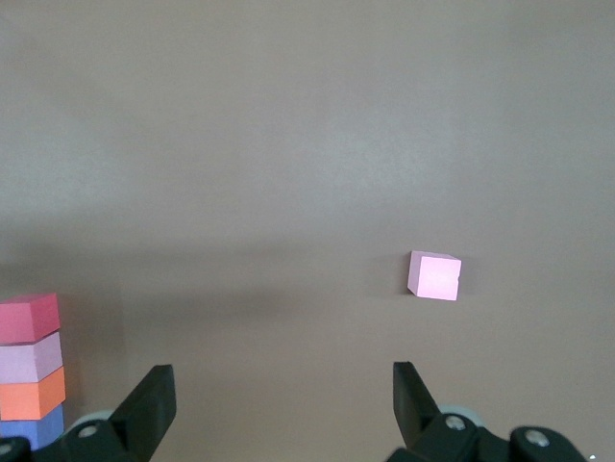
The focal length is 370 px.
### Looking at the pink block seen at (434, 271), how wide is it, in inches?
Approximately 2.8 inches.

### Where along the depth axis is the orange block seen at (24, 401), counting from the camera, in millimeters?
I'd estimate 568 millimeters.

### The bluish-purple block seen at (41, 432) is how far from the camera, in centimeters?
Somewhere near 58.1 centimeters.

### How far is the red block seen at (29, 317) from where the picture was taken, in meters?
About 0.557 meters.

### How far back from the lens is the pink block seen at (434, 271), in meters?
It's 0.551 meters away.

